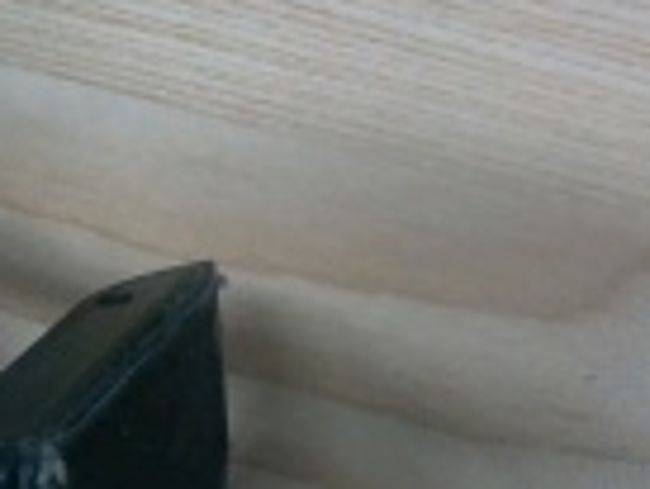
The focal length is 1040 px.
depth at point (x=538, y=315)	0.11 metres.
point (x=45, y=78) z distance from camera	0.14 metres.
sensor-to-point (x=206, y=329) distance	0.09 metres.
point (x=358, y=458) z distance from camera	0.10 metres.
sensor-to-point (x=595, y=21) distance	0.13 metres.
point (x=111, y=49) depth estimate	0.14 metres.
